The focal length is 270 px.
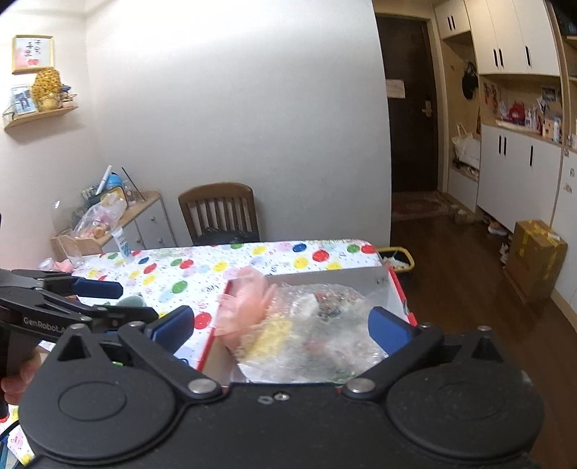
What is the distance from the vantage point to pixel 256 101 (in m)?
1.17

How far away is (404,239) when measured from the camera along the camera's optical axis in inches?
81.86

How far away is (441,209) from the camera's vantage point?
243.1 cm

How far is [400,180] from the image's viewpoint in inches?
109.19

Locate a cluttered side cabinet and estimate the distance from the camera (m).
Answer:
(108, 220), 1.026 m

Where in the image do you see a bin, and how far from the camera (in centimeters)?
(397, 256), 147.3 centimeters

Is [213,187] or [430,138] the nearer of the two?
[213,187]

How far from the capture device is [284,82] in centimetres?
111.7

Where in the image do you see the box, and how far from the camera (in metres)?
(393, 285), 0.392 metres

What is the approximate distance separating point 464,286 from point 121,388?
189.2 centimetres

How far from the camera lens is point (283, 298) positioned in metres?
0.37

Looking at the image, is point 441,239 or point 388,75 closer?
point 441,239

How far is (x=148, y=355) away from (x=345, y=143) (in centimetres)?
134.4

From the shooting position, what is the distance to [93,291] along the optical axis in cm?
20.6

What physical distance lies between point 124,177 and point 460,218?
2.72 metres

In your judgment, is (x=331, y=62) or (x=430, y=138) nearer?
(x=331, y=62)

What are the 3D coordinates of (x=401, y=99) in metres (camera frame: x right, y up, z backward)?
(1.264, 1.566, -2.355)

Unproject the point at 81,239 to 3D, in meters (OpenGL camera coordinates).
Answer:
(-0.828, 0.029, -0.879)

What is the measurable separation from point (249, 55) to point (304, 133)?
49.3cm

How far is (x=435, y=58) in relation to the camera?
203.1cm

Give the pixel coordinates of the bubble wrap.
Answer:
(325,325)
